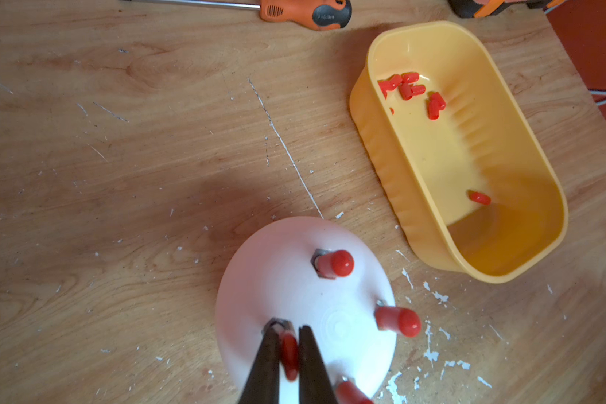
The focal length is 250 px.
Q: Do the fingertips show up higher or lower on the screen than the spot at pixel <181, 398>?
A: higher
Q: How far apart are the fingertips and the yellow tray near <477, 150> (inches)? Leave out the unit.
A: 13.3
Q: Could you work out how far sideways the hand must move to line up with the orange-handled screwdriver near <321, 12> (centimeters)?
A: right 4.2
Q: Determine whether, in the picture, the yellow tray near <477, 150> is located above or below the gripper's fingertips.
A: above
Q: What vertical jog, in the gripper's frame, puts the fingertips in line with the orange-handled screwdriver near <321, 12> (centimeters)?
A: up 14.2
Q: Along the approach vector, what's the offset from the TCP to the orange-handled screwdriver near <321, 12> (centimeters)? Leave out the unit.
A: 28.3
